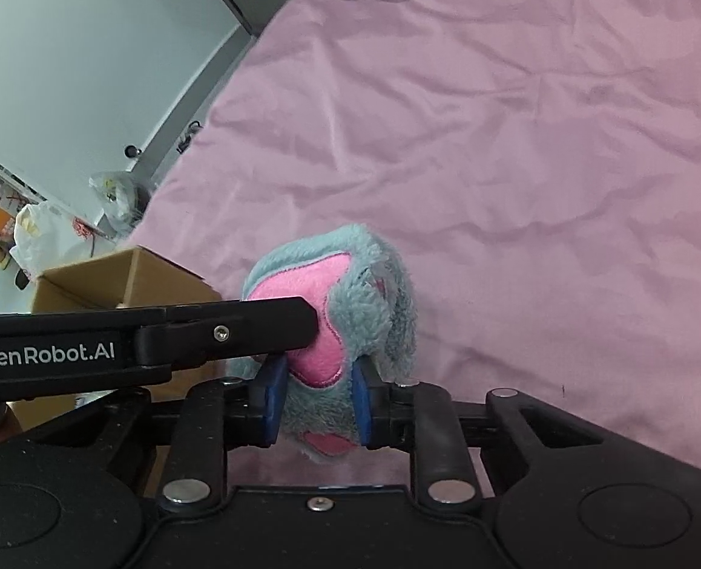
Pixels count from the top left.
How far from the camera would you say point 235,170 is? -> ~41.6 centimeters
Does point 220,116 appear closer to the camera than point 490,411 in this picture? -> no
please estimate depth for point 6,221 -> ~138.1 centimeters
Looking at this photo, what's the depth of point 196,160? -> ~44.8 centimeters
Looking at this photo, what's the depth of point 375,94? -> ~37.1 centimeters
